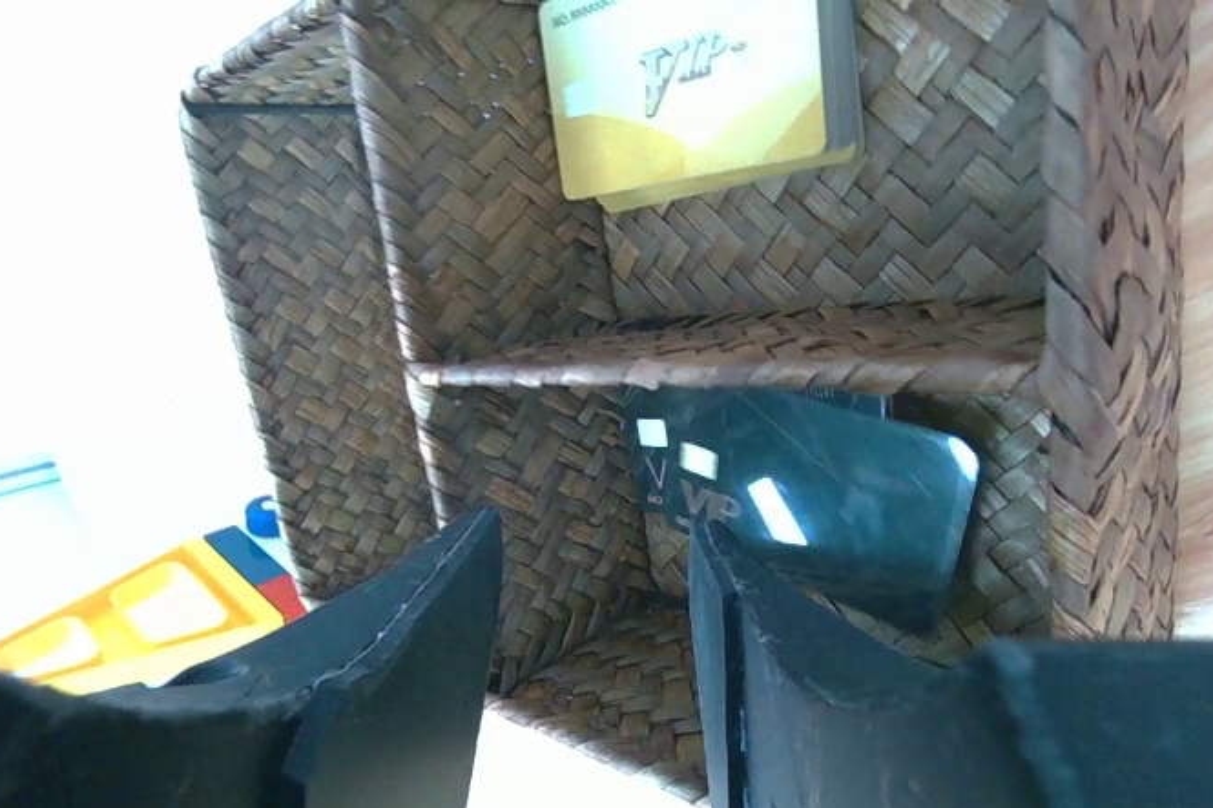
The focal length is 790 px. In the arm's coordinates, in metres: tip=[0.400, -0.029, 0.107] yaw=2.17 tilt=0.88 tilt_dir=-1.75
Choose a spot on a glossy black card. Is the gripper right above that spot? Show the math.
Glossy black card: at (825, 495)
Where the gripper would land: (801, 432)
Offset right in the image ≈ 0.008 m
Offset up in the image ≈ -0.016 m
Image right, in the arm's axes = (cos(yaw), sin(yaw)) = (cos(2.17), sin(2.17)) = (-0.564, 0.826)
Image up, in the arm's axes = (-sin(yaw), cos(yaw)) = (-0.826, -0.564)
Move = offset right × image right + offset up × image up = 0.008 × (-0.564, 0.826) + (-0.016) × (-0.826, -0.564) = (0.009, 0.016) m
New position = tip + move = (0.400, -0.029) + (0.009, 0.016) = (0.409, -0.013) m
Distance to move = √(0.009² + 0.016²) = 0.018 m
Lined up (within 0.02 m)? 0.018 < 0.02, so yes
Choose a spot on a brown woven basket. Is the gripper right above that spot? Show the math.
Brown woven basket: at (1119, 274)
Where the gripper would land: (801, 432)
Offset right in the image ≈ 0.075 m
Offset up in the image ≈ 0.050 m
Image right, in the arm's axes = (cos(yaw), sin(yaw)) = (cos(2.17), sin(2.17)) = (-0.564, 0.826)
Image up, in the arm's axes = (-sin(yaw), cos(yaw)) = (-0.826, -0.564)
Move = offset right × image right + offset up × image up = 0.075 × (-0.564, 0.826) + 0.050 × (-0.826, -0.564) = (-0.084, 0.034) m
New position = tip + move = (0.400, -0.029) + (-0.084, 0.034) = (0.316, 0.005) m
Distance to move = √((-0.084)² + 0.034²) = 0.091 m
Lined up (within 0.02 m)? 0.091 ≥ 0.02, so no
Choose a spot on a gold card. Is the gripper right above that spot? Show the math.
Gold card: at (699, 93)
Where the gripper would land: (801, 432)
Offset right in the image ≈ -0.027 m
Offset up in the image ≈ 0.084 m
Image right, in the arm's axes = (cos(yaw), sin(yaw)) = (cos(2.17), sin(2.17)) = (-0.564, 0.826)
Image up, in the arm's axes = (-sin(yaw), cos(yaw)) = (-0.826, -0.564)
Move = offset right × image right + offset up × image up = -0.027 × (-0.564, 0.826) + 0.084 × (-0.826, -0.564) = (-0.054, -0.070) m
New position = tip + move = (0.400, -0.029) + (-0.054, -0.070) = (0.346, -0.099) m
Distance to move = √((-0.054)² + (-0.070)²) = 0.088 m
Lined up (within 0.02 m)? 0.088 ≥ 0.02, so no
